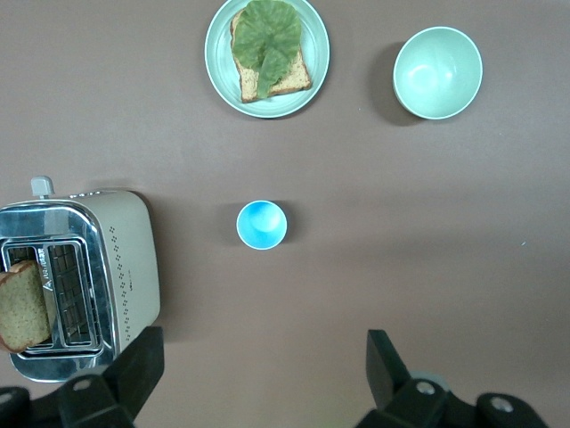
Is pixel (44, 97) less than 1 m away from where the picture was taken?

yes

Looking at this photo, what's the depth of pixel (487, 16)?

55.8 cm

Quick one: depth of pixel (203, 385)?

66.6 cm

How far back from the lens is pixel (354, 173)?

60.0 cm

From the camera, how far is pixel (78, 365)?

47.5 cm

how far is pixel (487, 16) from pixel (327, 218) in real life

42.0 cm

